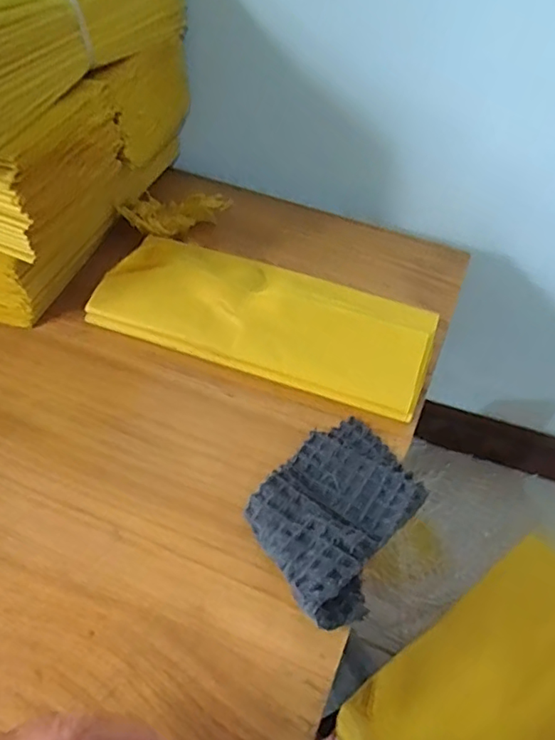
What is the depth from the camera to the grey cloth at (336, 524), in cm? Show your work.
Opposite edges: (299, 608), (423, 484)
Real span across the line of sight ≈ 13.3 cm
Apparent span = √((423 - 299)² + (608 - 484)²) = 175 px
Focal length ≈ 550 px
Distance = focal length · real span / apparent span = 550 · 13.3 / 175 = 41.8 cm
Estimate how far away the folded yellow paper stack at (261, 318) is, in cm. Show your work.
Opposite edges: (105, 275), (426, 369)
Real span across the line of sight ≈ 32.2 cm
Apparent span = √((426 - 105)² + (369 - 275)²) = 334 px
Distance = focal length · real span / apparent span = 550 · 32.2 / 334 = 53.0 cm
